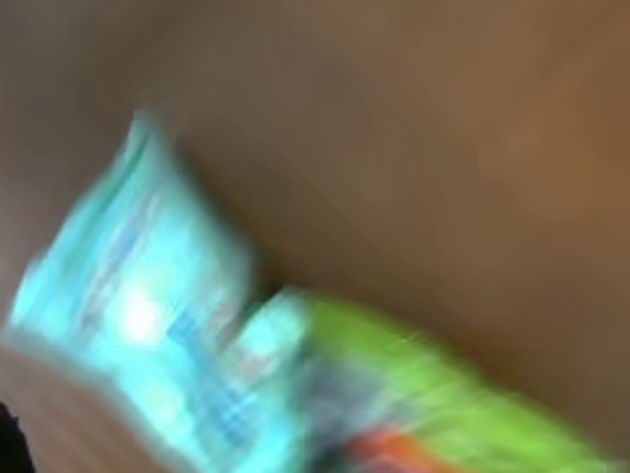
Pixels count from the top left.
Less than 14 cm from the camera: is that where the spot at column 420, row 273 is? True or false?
false
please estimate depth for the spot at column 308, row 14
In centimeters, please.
The spot at column 308, row 14 sits about 33 cm away.
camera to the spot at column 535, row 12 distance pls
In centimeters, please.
I'd estimate 33 cm.
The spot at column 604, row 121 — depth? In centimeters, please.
It's about 33 cm away.
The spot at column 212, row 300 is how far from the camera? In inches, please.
Somewhere near 13 in.
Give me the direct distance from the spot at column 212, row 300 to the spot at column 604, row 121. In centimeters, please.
Looks like 17 cm.
